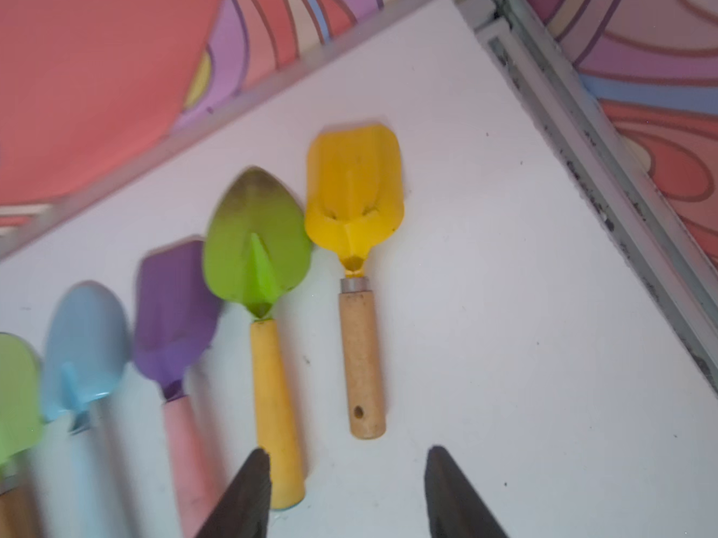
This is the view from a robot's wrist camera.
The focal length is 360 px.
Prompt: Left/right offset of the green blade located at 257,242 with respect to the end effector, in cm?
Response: 6.0 cm to the left

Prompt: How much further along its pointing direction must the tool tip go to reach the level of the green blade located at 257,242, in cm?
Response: 15.7 cm

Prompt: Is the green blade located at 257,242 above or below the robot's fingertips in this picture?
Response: above

